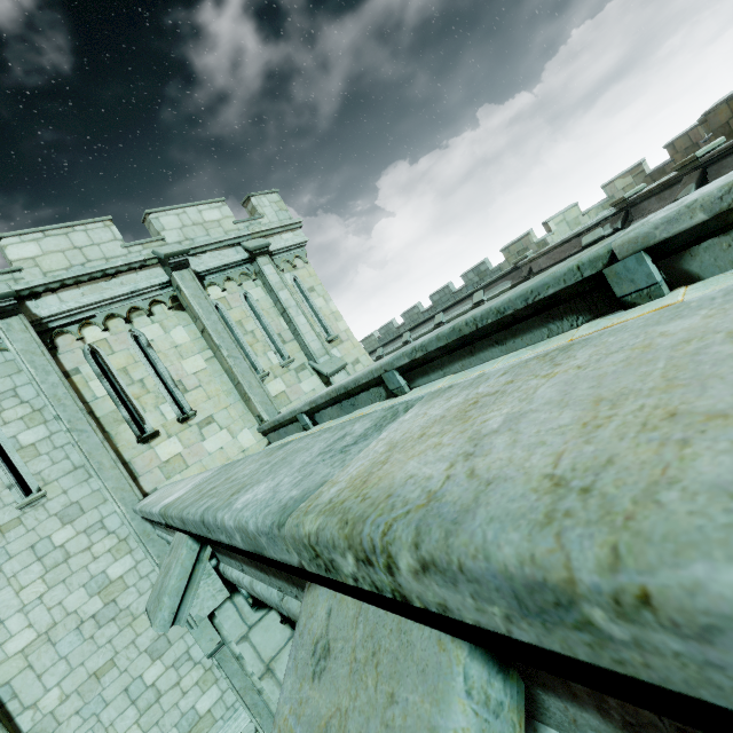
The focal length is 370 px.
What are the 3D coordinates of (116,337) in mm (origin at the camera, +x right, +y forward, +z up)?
(-6097, 8930, 712)

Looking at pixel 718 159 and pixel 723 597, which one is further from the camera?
pixel 718 159

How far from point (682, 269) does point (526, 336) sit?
1.36 meters

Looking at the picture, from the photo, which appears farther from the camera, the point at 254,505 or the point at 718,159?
the point at 718,159

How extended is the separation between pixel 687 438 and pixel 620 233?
3722mm

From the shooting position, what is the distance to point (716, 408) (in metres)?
0.46

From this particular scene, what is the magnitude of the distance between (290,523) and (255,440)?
9513 millimetres

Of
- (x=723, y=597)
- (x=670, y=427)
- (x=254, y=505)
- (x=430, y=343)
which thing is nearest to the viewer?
(x=723, y=597)

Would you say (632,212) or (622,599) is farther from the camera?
(632,212)

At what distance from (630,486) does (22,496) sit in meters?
10.1

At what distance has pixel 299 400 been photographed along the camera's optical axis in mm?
11062

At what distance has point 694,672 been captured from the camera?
338 mm

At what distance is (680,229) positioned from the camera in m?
2.64

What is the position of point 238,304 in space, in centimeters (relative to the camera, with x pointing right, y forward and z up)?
(-382, 1097, 187)

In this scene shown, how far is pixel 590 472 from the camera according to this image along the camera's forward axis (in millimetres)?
484

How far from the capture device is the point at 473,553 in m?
0.50

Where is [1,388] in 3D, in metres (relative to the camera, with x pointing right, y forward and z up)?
(-7.46, 7.50, -0.46)

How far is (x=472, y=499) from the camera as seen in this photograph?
1.91 feet

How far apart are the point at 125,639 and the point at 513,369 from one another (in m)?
9.68

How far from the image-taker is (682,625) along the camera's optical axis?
12.8 inches

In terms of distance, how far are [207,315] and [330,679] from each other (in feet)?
32.6

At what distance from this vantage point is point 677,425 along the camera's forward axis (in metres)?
0.47

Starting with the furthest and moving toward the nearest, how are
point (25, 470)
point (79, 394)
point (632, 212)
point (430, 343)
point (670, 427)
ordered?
point (632, 212), point (79, 394), point (25, 470), point (430, 343), point (670, 427)
